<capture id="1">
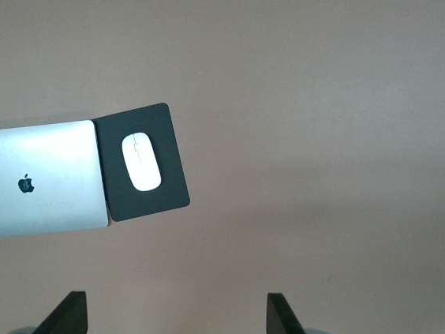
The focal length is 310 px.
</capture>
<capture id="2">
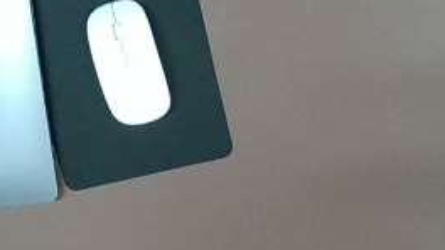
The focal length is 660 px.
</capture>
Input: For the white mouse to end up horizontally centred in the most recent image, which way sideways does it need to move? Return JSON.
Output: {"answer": "right"}
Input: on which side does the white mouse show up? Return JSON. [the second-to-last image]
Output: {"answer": "left"}
